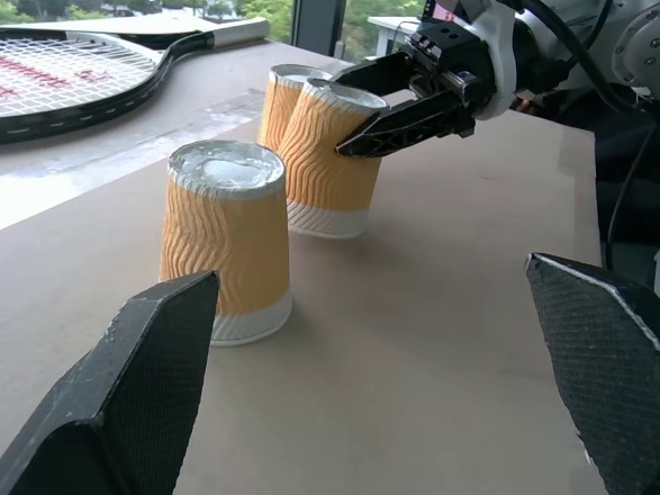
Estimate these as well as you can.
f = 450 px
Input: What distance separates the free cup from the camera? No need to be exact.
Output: 20 centimeters
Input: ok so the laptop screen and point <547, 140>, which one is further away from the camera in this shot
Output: This image doesn't seem to have a laptop screen in it.
